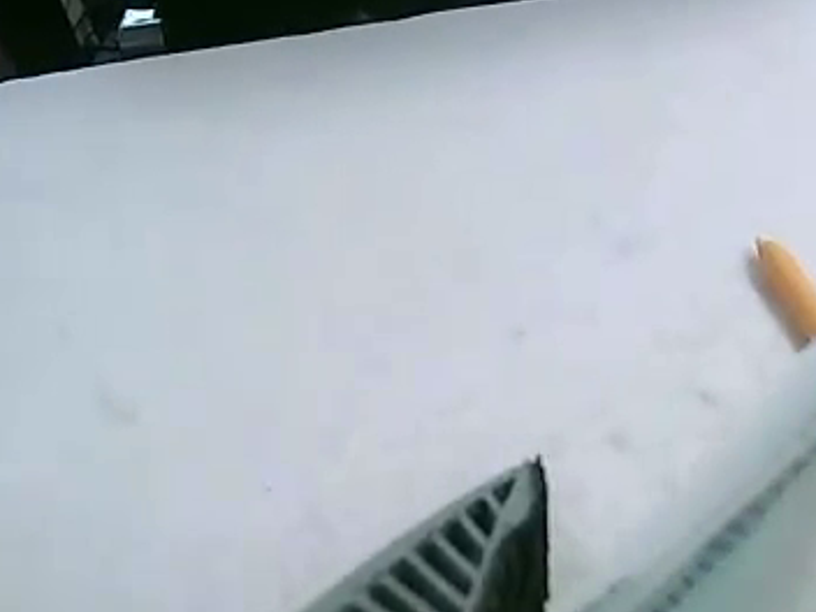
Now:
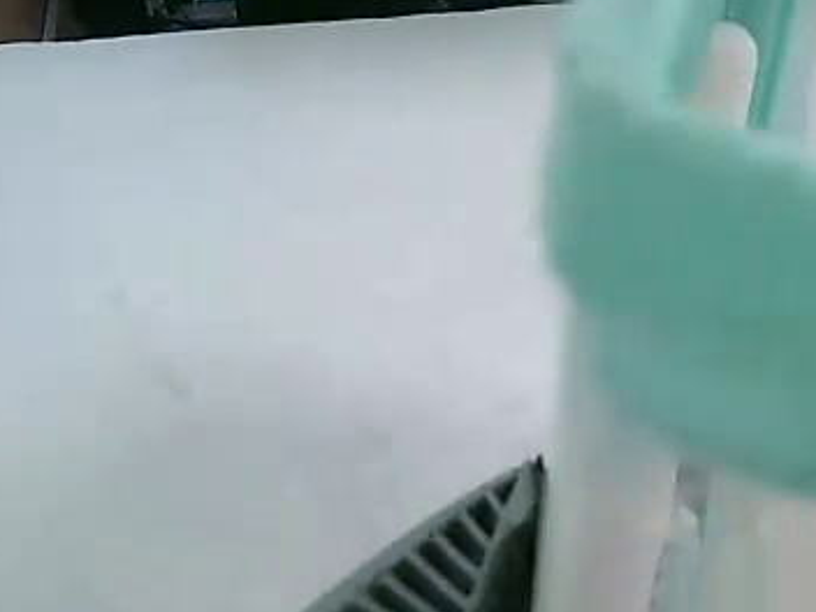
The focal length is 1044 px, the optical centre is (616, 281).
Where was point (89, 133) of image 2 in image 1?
[22, 176]
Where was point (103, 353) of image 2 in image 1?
[56, 400]
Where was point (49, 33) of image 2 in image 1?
out of view
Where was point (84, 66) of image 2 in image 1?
[11, 108]
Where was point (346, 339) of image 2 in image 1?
[303, 362]
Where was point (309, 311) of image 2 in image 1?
[263, 337]
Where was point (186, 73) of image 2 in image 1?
[116, 105]
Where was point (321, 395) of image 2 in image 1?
[282, 421]
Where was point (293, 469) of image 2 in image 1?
[261, 499]
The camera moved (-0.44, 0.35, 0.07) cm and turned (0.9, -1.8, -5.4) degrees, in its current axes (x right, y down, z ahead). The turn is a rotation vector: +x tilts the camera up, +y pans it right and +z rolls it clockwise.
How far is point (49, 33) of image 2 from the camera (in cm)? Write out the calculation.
Match in image 1: out of view, so can't triangulate
Estimated depth ≈ 122.3 cm
